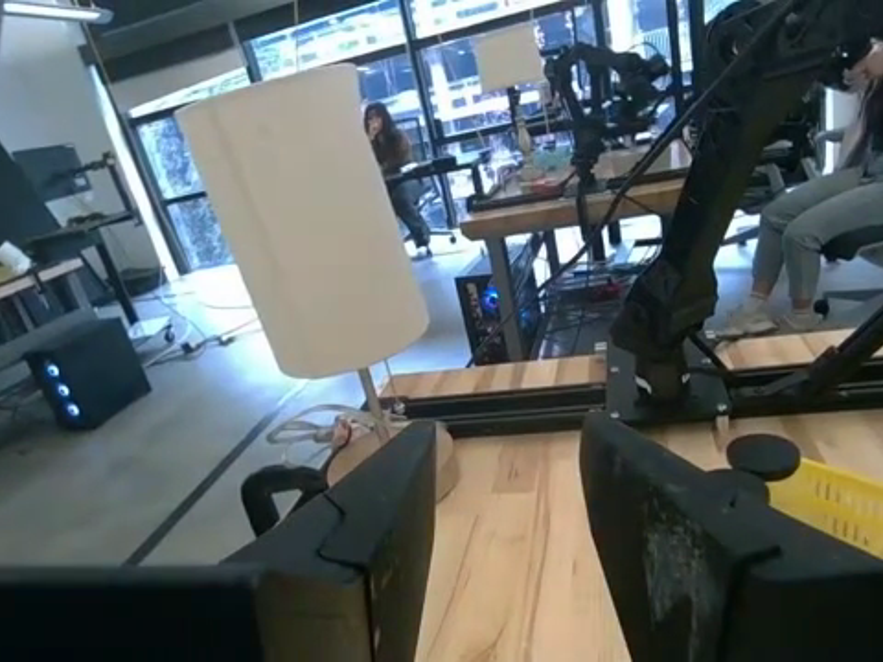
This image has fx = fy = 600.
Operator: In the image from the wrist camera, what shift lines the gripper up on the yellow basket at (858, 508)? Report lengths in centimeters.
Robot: 27.6 centimeters right and 20.6 centimeters down.
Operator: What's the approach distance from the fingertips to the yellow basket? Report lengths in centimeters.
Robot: 26.2 centimeters.
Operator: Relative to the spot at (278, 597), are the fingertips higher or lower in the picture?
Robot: Higher.
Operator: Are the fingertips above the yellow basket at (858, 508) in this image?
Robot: Yes.
